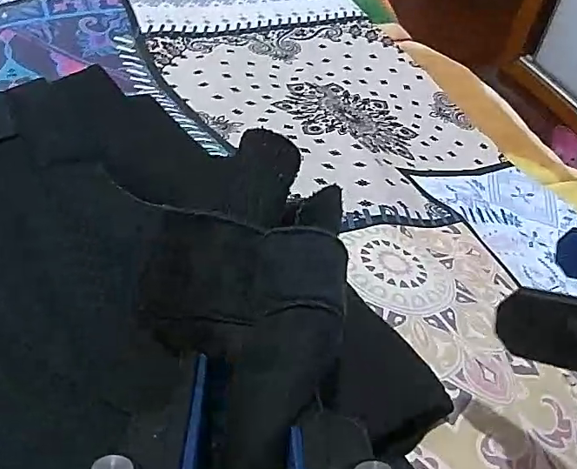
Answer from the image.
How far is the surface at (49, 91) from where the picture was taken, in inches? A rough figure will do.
Roughly 8 in from the viewpoint.
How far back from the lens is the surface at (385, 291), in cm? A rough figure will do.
About 20 cm.
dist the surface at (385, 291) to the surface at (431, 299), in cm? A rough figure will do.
Roughly 2 cm in a straight line.
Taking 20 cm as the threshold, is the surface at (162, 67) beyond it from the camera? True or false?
True
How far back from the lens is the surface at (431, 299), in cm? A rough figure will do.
About 21 cm.
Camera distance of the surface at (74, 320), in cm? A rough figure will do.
It's about 15 cm away.
